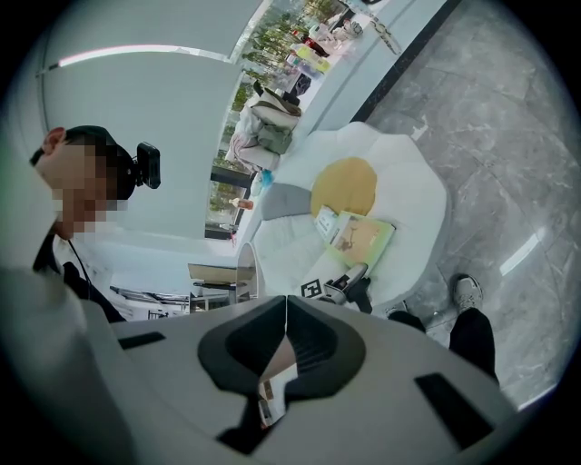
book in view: Y
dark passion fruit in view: N
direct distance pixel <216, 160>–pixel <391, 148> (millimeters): 1274
